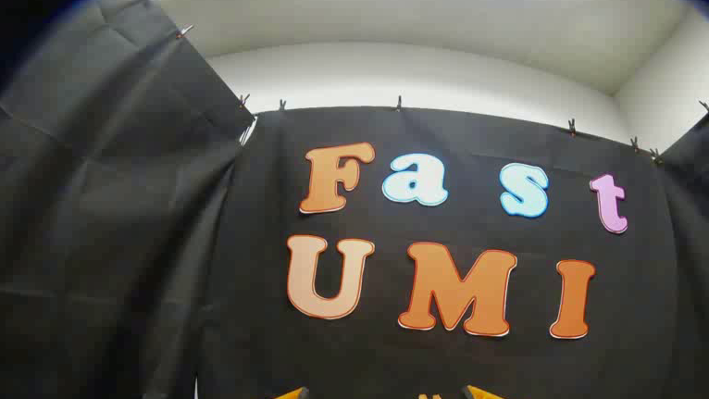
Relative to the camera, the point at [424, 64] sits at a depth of 77 inches.
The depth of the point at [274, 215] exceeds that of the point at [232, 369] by 11 inches.
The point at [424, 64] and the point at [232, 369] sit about 90 inches from each other.
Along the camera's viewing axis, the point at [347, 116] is 51 inches out.
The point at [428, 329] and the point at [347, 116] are 40 inches apart.
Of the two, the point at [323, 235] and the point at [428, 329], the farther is the point at [323, 235].
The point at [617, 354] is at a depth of 23 inches.
